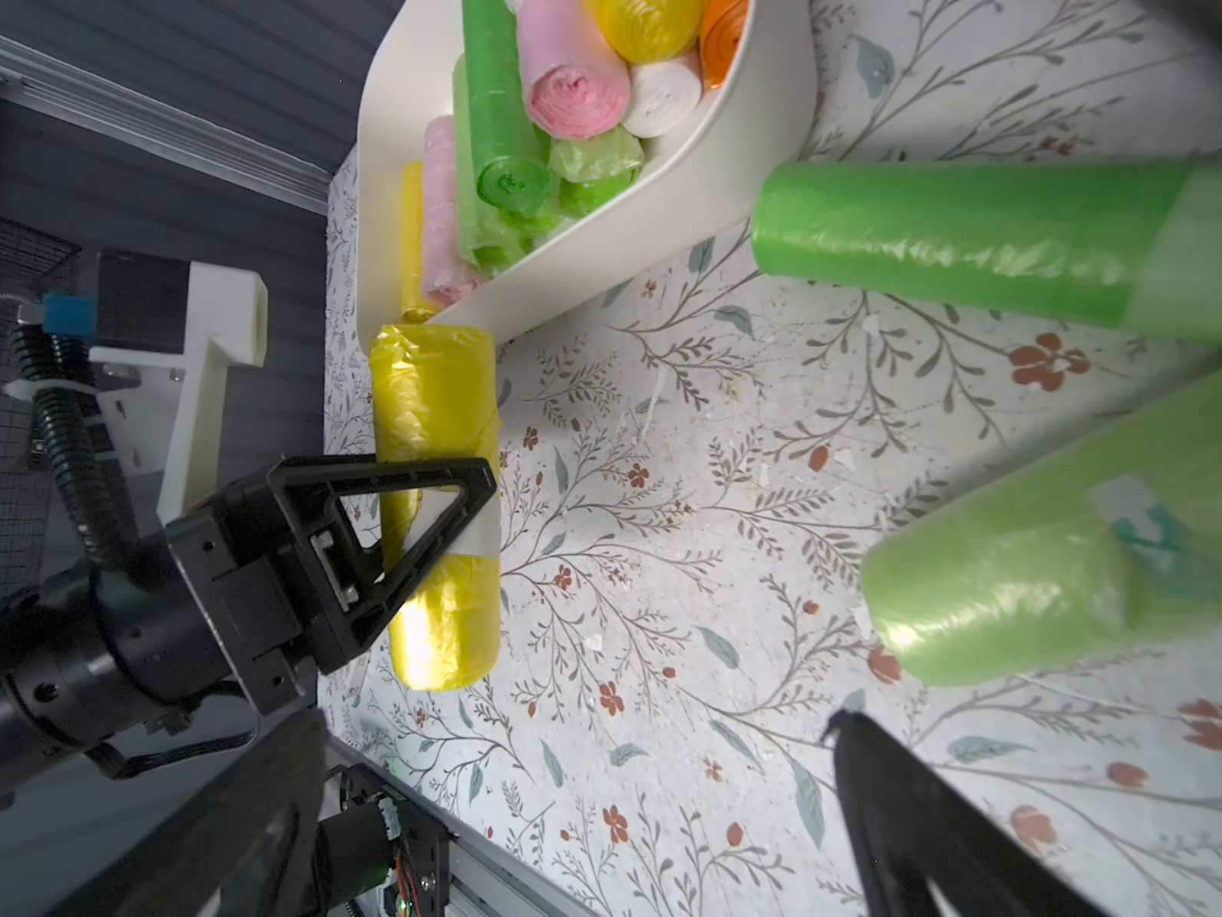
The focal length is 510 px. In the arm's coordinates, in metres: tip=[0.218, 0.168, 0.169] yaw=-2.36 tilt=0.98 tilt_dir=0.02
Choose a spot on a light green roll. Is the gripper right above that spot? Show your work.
Light green roll: pixel (1062, 555)
Going straight down, the gripper lands at: (883, 632)
Gap right in the picture ≈ 0.059 m
Gap up in the picture ≈ 0.031 m
Picture right, in the arm's axes = (cos(yaw), sin(yaw)) = (cos(-2.36), sin(-2.36)) = (-0.710, -0.704)
Picture up, in the arm's axes = (-sin(yaw), cos(yaw)) = (0.704, -0.710)
Move = gap right × picture right + gap up × picture up = 0.059 × (-0.710, -0.704) + 0.031 × (0.704, -0.710) = (-0.020, -0.064) m
Target = tip + move = (0.218, 0.168) + (-0.020, -0.064) = (0.198, 0.104) m
Distance to move = √((-0.020)² + (-0.064)²) = 0.067 m
Lined up (within 0.02 m)? 0.067 ≥ 0.02, so no
